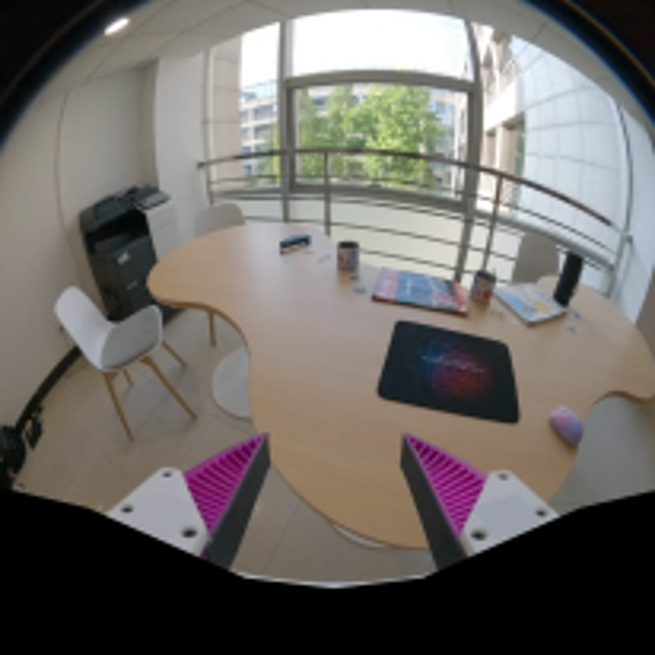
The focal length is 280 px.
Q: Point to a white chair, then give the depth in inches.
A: (112, 338), 43.7 in
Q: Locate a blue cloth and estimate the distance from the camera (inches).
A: not found
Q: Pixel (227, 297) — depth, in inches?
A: 31.3
